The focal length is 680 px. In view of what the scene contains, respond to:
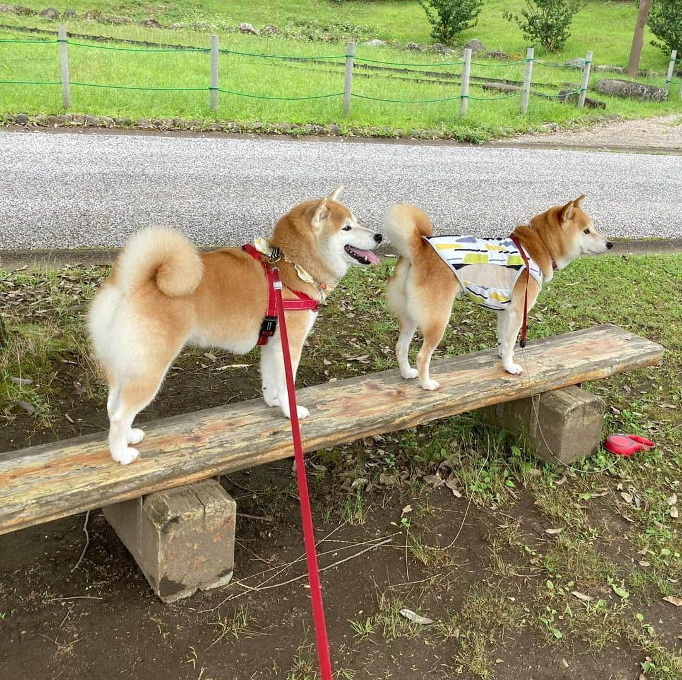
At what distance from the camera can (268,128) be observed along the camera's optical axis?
1209 centimetres

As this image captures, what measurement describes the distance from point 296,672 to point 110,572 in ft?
3.33

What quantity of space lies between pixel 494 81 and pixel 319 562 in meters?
19.5

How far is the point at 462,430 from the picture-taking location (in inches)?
174

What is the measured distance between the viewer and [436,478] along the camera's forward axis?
13.1 feet

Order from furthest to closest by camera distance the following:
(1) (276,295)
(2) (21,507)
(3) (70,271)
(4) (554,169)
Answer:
(4) (554,169) → (3) (70,271) → (1) (276,295) → (2) (21,507)

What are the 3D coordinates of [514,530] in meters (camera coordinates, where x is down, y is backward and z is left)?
(1.01, -3.60, -0.93)

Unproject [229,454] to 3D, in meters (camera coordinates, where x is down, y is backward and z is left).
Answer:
(0.51, -3.01, 0.50)

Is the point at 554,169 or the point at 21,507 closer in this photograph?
the point at 21,507

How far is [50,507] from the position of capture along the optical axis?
2561mm

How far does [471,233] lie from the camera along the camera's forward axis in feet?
25.2

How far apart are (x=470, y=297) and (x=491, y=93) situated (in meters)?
16.3

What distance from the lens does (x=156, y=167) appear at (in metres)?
9.30

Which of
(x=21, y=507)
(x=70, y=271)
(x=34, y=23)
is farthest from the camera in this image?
(x=34, y=23)

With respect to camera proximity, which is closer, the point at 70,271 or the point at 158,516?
the point at 158,516

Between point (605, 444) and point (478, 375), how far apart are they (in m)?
1.09

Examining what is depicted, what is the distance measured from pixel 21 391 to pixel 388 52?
83.2ft

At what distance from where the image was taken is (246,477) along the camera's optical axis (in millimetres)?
3912

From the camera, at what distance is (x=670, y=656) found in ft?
9.48

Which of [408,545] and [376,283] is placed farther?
[376,283]

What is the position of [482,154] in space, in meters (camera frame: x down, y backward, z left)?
(-3.35, -12.21, -2.56)

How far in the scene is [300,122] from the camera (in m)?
12.5

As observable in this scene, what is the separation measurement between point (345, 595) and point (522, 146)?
11.9 metres
